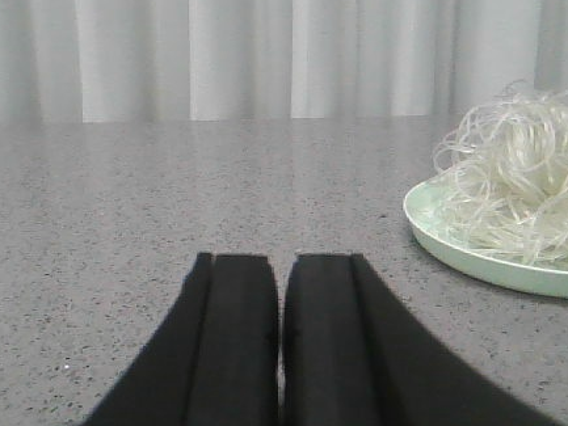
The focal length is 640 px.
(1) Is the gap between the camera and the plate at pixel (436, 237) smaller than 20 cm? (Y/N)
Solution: N.
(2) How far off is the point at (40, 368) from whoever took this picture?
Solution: About 30.9 cm.
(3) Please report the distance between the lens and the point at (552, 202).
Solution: About 37.4 cm.
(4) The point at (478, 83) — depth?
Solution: About 80.6 cm.
